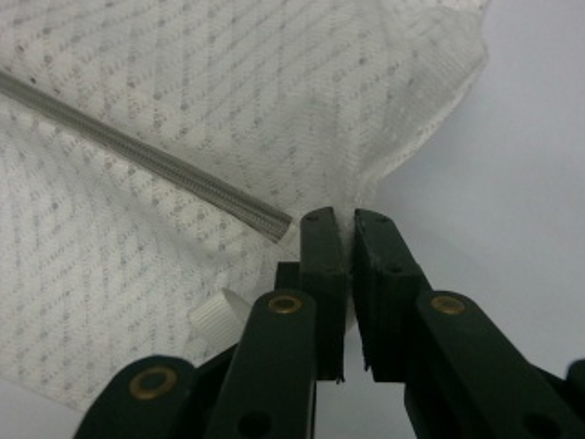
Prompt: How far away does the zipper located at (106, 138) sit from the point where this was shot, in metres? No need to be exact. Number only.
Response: 0.14

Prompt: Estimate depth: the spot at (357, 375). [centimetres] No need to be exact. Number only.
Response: 13

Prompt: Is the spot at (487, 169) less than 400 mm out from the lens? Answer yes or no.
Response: yes

